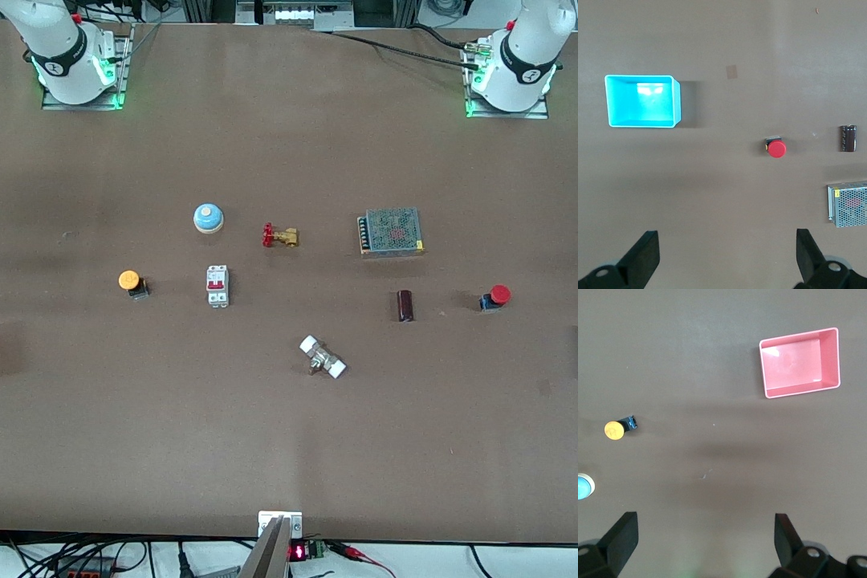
estimated 3D distance, the red button @ column 776, row 148 to the cyan box @ column 642, row 123 = 0.300 metres
range to the cyan box @ column 642, row 123 = 0.535 metres
the red button @ column 776, row 148 distance from viewpoint = 0.488 metres
sensor-to-spot at column 682, row 135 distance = 0.580 metres
the spot at column 837, row 184 or the spot at column 817, row 250 nearer camera = The spot at column 817, row 250
the spot at column 590, row 56 depth estimate = 0.570 metres
the spot at column 638, row 244 range from camera = 0.135 metres
